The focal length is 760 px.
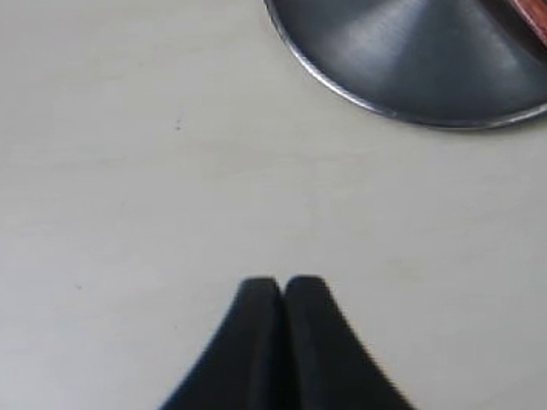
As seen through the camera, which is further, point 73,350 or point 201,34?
point 201,34

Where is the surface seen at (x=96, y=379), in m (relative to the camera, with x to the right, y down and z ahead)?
(-0.080, 0.079, 0.355)

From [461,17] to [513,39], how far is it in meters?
0.029

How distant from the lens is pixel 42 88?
1.310ft

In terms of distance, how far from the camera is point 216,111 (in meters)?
0.389

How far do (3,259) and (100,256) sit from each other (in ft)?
0.157

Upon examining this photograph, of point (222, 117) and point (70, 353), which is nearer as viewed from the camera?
point (70, 353)

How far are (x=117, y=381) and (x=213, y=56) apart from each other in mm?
169

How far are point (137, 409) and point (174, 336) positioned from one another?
34 mm

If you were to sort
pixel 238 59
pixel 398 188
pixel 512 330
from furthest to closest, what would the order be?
pixel 238 59, pixel 398 188, pixel 512 330

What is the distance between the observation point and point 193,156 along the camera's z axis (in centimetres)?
38.2

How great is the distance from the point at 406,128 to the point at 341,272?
8.0cm

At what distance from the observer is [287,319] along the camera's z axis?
10.1 cm

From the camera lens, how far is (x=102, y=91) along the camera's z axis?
396 mm

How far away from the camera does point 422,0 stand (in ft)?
1.299

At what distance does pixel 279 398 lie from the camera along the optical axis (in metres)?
0.097

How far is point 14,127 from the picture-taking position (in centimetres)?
39.4

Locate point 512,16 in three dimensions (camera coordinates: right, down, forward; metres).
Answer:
(0.124, -0.098, 0.388)

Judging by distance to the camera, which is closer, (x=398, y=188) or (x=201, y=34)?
(x=398, y=188)

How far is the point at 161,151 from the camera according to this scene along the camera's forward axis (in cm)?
38.5

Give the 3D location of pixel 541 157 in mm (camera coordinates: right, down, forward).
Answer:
(131, -23, 370)

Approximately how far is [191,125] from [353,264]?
0.108 metres

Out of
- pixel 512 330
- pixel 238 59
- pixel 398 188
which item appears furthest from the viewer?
pixel 238 59
